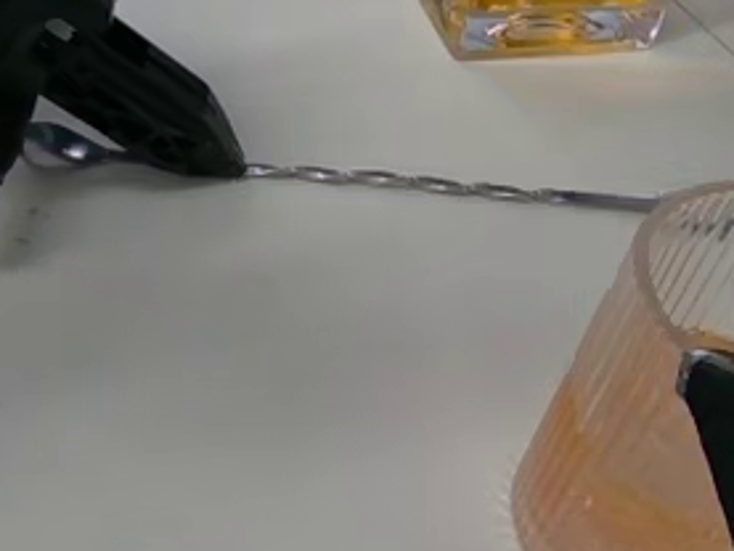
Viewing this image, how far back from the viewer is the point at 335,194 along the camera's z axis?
13.91 inches

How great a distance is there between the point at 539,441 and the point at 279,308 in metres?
0.089

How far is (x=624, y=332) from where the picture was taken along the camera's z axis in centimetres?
22.0

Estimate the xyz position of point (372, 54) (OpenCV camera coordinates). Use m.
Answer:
(0.001, -0.086, 0.415)

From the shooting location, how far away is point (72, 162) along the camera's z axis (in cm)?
33.9

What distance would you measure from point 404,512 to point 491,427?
40mm

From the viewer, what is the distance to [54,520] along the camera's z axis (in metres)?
0.251

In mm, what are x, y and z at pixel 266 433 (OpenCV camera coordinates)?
(-28, 43, 282)

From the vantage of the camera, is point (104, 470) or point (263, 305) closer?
point (104, 470)

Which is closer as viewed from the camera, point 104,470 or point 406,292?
point 104,470

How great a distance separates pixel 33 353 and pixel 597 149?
8.72 inches

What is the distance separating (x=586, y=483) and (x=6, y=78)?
7.38 inches

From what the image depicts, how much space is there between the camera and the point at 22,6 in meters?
0.275

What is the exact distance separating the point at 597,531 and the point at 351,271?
12.0 centimetres

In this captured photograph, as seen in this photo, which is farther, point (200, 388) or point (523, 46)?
point (523, 46)

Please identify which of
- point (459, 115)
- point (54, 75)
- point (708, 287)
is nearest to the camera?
point (708, 287)

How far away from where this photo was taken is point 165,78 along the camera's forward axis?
12.61 inches

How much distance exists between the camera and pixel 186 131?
1.077 feet

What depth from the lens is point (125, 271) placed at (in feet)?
1.022

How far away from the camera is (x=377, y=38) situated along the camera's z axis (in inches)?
16.66

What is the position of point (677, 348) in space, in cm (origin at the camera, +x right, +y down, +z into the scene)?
(5.8, 1.4, 20.5)

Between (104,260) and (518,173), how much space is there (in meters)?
0.152

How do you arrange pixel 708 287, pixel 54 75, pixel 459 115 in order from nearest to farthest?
pixel 708 287 → pixel 54 75 → pixel 459 115
